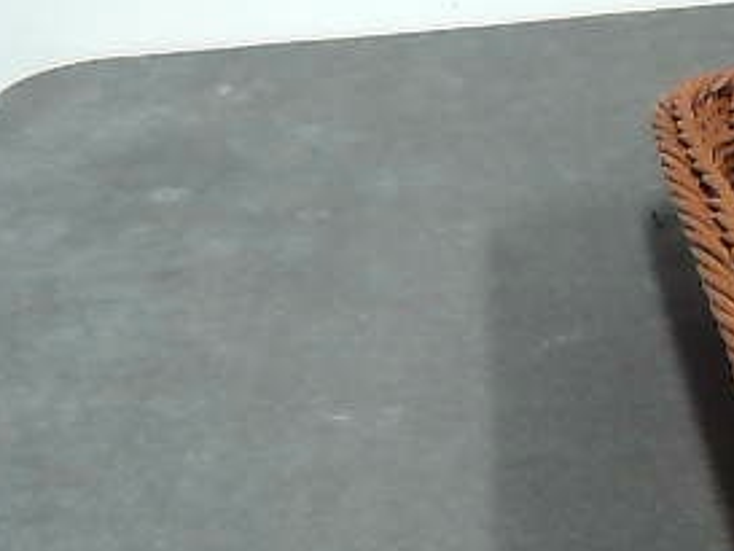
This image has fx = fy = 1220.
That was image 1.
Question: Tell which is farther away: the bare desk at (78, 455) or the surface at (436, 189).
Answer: the surface at (436, 189)

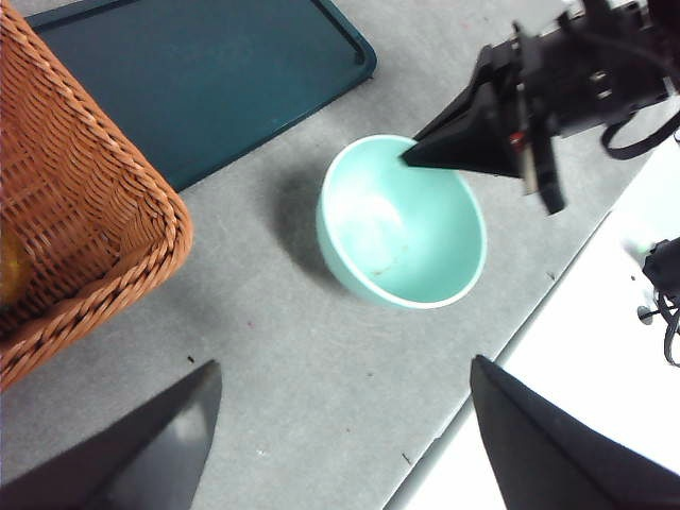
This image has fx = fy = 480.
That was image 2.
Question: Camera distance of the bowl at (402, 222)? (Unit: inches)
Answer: 14.9 in

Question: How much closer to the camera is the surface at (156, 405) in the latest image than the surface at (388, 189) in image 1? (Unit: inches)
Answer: 17.0 in

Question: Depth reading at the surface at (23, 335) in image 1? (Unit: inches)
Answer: 17.5 in

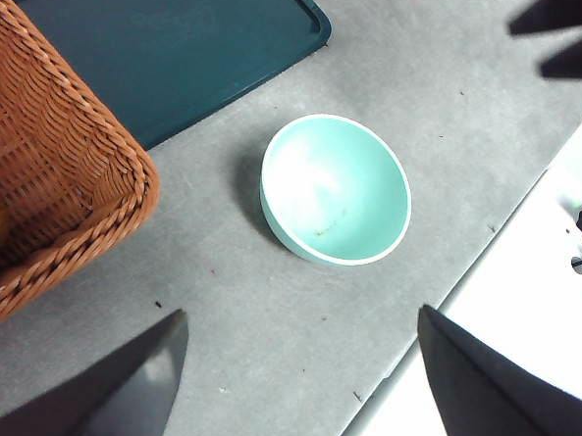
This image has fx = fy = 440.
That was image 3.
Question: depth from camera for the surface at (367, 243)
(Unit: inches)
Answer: 13.9 in

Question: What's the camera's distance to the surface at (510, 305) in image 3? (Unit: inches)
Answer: 16.2 in

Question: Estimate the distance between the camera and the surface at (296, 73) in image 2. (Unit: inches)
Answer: 16.4 in

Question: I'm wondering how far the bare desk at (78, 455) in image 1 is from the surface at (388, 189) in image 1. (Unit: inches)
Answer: 8.1 in

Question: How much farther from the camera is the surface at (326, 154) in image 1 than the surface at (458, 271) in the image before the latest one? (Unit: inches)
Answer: 9.3 in

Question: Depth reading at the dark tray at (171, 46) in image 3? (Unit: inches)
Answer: 14.9 in

